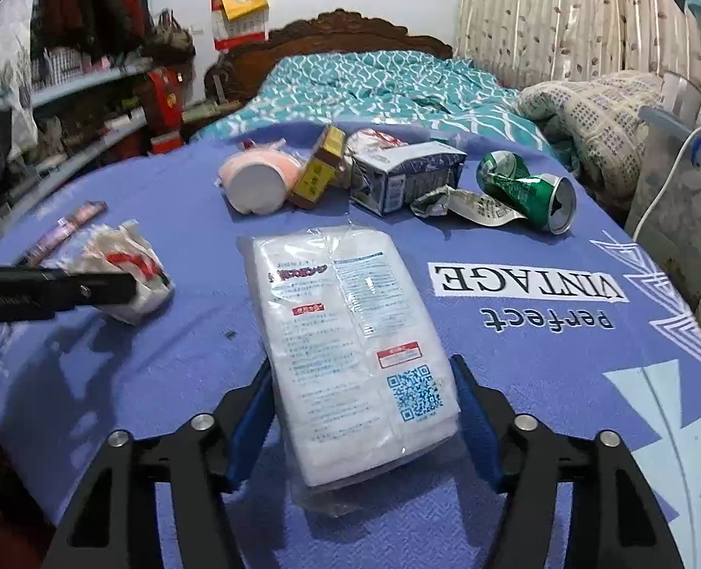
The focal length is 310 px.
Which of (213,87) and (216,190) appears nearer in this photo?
(216,190)

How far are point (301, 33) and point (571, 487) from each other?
2.398 m

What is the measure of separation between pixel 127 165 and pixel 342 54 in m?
1.799

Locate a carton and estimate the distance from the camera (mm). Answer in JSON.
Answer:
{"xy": [406, 178], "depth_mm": 251}

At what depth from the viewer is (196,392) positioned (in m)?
0.131

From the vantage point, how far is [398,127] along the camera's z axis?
42.2cm

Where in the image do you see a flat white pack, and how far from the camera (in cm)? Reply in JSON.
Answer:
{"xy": [349, 337], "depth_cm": 9.9}

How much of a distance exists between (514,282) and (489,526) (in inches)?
6.13

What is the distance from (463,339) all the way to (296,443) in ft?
0.355

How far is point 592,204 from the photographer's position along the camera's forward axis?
1.071ft

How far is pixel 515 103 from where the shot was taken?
26.94 inches

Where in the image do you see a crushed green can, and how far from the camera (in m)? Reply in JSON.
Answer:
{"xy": [529, 190], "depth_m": 0.228}

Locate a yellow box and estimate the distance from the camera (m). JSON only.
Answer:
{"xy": [321, 173], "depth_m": 0.251}

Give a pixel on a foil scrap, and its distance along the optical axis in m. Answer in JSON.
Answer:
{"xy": [469, 208], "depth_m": 0.242}

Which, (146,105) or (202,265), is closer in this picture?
(202,265)

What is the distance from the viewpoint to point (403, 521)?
0.088 meters

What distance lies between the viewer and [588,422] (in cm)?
10.7

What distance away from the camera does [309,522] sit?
88 millimetres

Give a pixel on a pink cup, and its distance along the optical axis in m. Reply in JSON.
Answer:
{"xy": [256, 185], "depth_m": 0.252}

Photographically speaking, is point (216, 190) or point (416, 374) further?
point (216, 190)

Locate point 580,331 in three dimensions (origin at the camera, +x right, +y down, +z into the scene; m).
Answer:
(0.144, 0.030, 0.152)

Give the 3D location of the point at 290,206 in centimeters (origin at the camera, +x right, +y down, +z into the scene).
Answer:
(-5.6, -7.3, 28.0)

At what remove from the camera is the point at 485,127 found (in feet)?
1.863
